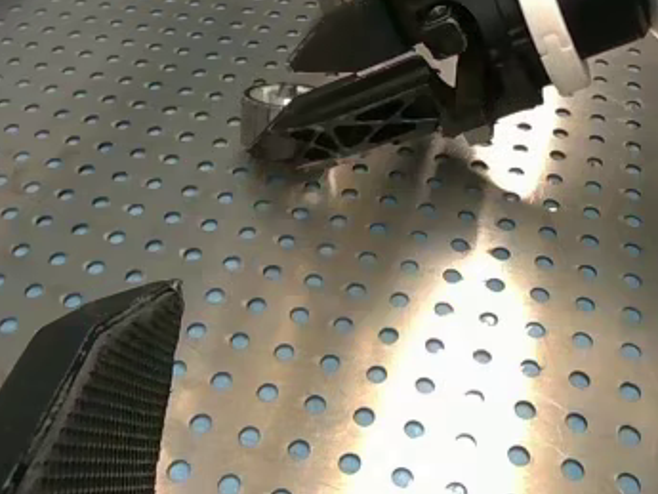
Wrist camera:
Does the camera see point (x=597, y=142) from a shorter distance than point (x=494, y=323)? nope
Camera distance of point (x=645, y=195)? A rough figure will do. The depth is 27 cm.
Who's farther from the camera here, point (x=458, y=6) or point (x=31, y=21)? The more distant is point (x=31, y=21).
closer one? point (x=29, y=170) / point (x=208, y=319) Point (x=208, y=319).
Any idea how far point (x=494, y=323) is from point (x=597, y=142)? A rough figure will do. I'd say 10 cm.
